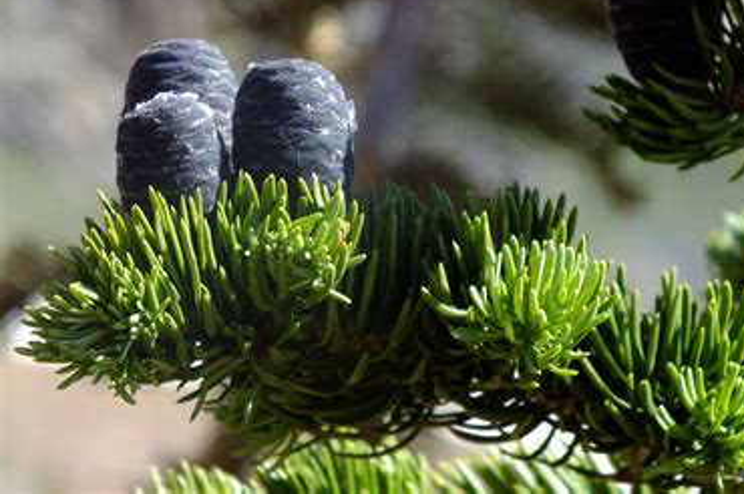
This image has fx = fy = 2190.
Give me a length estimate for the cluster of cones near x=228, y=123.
8.2 cm.

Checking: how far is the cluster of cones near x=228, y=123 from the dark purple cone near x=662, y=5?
18.1 cm.

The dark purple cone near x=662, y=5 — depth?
85.2 cm.

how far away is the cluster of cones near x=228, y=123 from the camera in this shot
78.5 cm.

